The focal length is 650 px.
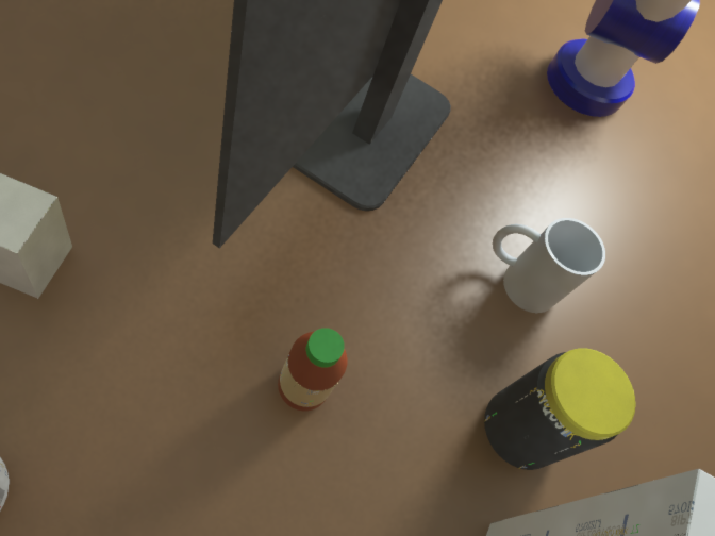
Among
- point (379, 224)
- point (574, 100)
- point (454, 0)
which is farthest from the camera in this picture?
point (454, 0)

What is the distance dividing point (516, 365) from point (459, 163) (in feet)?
0.854

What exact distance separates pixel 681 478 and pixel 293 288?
39.9cm

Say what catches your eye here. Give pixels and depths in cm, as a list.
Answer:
- monitor (310, 87): 51.9 cm
- bottle (313, 369): 54.0 cm

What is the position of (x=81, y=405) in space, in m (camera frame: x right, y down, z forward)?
(-0.247, 0.123, 0.570)

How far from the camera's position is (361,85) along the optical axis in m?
0.675

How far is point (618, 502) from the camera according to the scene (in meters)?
0.428

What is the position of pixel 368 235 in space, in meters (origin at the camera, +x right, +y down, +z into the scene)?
(0.012, -0.036, 0.725)

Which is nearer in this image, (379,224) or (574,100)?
(379,224)

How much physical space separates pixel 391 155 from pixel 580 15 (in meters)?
0.448

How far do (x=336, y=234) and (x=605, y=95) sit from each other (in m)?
0.430

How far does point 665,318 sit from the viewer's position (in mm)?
771

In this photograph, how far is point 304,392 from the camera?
56.8cm

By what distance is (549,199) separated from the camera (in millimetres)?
813

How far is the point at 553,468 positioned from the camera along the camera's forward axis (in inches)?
25.67

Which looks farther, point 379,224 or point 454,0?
point 454,0

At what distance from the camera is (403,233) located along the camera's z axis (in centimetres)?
73.7

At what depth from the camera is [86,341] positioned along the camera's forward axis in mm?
596
